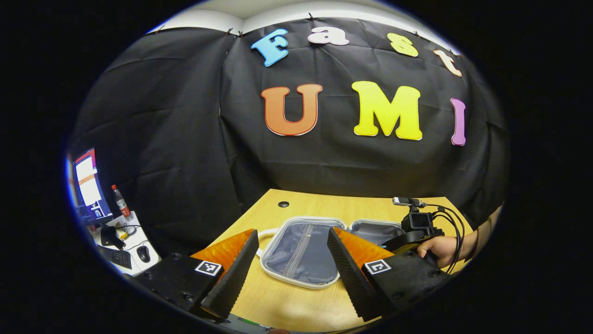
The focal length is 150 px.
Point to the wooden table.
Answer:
(287,306)

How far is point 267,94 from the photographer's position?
0.639m

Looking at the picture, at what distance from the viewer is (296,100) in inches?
24.19

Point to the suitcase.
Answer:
[296,282]

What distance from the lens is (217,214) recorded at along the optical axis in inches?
25.81

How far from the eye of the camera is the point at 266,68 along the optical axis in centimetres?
59.5

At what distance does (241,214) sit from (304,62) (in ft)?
3.287

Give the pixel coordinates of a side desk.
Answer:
[134,245]

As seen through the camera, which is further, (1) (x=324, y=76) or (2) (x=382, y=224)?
(1) (x=324, y=76)

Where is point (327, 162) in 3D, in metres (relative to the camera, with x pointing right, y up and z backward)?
(0.146, 0.034, -0.659)

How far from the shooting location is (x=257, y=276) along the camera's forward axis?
259 millimetres

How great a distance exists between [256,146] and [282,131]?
0.545 feet

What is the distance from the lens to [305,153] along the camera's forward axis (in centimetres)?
67.7

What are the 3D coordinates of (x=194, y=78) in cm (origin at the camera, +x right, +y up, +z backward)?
(-48.8, 49.5, -44.4)

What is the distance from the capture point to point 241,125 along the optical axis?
682 millimetres

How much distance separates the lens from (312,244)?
34.6cm

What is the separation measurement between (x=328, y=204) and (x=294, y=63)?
79.0cm

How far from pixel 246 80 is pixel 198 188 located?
0.671 m

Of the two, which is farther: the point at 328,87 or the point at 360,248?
the point at 328,87

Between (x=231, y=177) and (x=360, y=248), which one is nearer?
(x=360, y=248)
